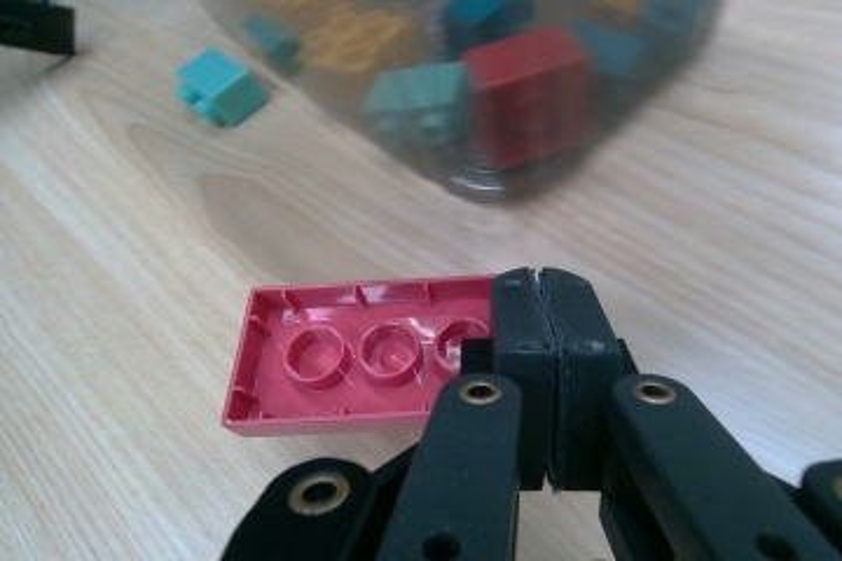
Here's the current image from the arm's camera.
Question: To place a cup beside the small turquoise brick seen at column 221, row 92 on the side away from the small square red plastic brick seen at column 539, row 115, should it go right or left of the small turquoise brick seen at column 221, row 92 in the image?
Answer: Left.

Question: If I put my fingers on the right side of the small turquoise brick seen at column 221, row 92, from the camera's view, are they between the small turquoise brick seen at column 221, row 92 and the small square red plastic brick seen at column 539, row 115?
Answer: Yes.

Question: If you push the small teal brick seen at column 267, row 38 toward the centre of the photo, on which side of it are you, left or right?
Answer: Left.

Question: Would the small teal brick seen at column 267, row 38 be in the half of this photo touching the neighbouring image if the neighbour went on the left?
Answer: Yes.

